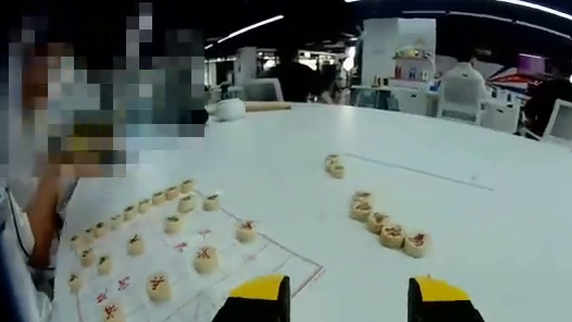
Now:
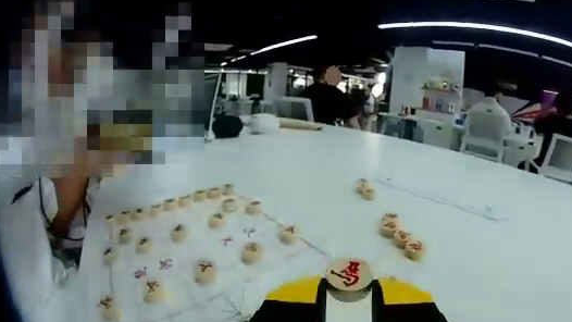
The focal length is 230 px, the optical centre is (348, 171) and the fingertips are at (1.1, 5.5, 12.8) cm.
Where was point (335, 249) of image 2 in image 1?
[300, 242]
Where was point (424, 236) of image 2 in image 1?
[402, 218]
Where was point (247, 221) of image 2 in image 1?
[204, 220]
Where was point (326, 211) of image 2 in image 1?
[291, 197]
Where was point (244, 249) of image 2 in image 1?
[197, 256]
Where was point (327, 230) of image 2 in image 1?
[291, 219]
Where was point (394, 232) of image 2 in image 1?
[367, 215]
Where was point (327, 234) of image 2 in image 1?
[291, 224]
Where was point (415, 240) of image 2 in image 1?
[394, 224]
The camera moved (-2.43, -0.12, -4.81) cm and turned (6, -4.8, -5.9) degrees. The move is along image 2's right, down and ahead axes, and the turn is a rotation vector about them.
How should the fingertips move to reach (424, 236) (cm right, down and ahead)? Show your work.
In image 1: (402, 218)
Lens distortion: too large to triangulate
Estimated depth ≈ 30.7 cm
Right of the camera ≈ 10.9 cm
Down from the camera ≈ 9.3 cm
From the fingertips = (right, down, depth) − fingertips = (10.9, 9.3, 30.7) − (1.1, 5.5, 12.8) = (9.8, 3.8, 17.9) cm
Between the fingers? no
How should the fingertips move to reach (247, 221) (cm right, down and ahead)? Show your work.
In image 1: (204, 220)
Lens distortion: too large to triangulate
Estimated depth ≈ 30.2 cm
Right of the camera ≈ -14.4 cm
Down from the camera ≈ 7.1 cm
From the fingertips = (right, down, depth) − fingertips = (-14.4, 7.1, 30.2) − (1.1, 5.5, 12.8) = (-15.5, 1.6, 17.4) cm
Between the fingers? no
